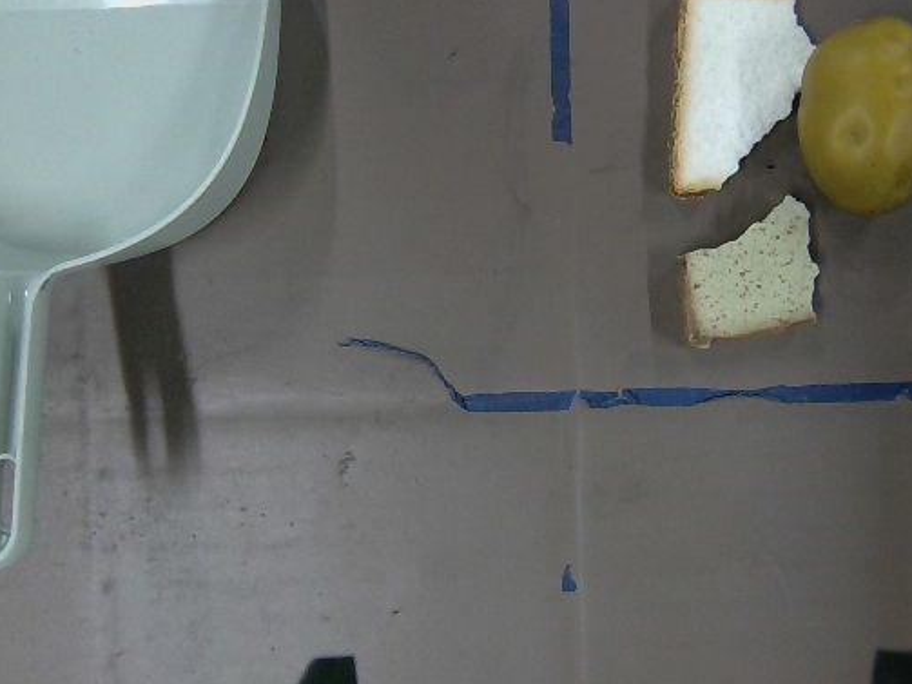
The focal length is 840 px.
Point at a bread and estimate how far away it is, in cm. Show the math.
Position in the image: (740, 48)
Edges: (675, 85), (794, 95)
Span in the image = √((794 − 675)² + (95 − 85)²) = 119 px
Actual span ≈ 6.1 cm
Depth = focal length × actual span / span in the image = 840 × 6.1 / 119 = 43.1 cm
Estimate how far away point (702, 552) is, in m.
0.448
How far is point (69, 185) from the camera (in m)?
0.433
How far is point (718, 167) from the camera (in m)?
0.427
